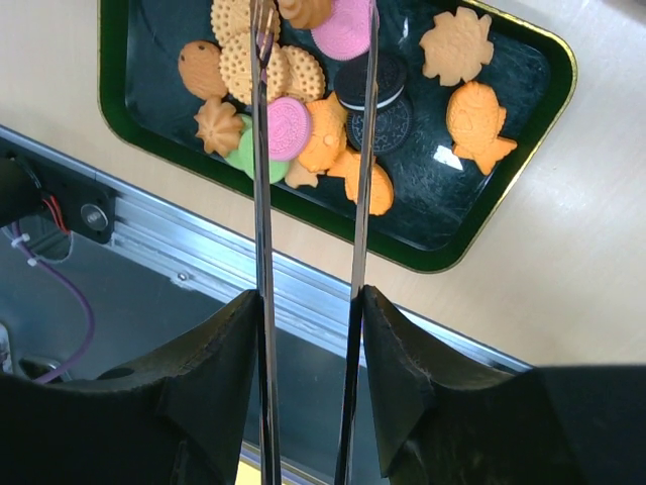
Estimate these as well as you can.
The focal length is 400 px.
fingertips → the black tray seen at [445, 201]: 19.4 cm
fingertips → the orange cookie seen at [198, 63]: 22.7 cm
